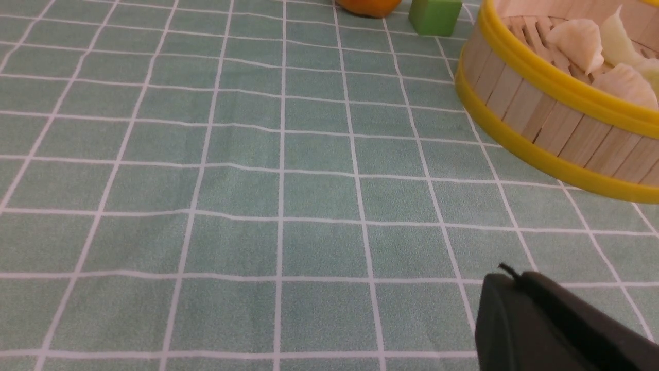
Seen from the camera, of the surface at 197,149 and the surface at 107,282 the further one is the surface at 197,149.
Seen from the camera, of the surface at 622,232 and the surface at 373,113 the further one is the surface at 373,113.
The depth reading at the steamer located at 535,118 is 31.6 cm.
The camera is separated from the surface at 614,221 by 30.5 cm.
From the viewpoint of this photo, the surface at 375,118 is 34.4 cm away.
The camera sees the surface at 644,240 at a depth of 29.7 cm.
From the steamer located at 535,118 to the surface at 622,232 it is 9.1 cm.
